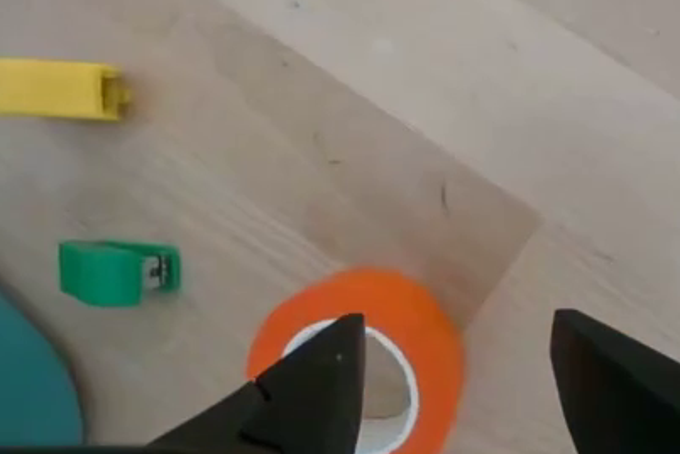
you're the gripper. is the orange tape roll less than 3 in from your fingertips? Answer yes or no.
yes
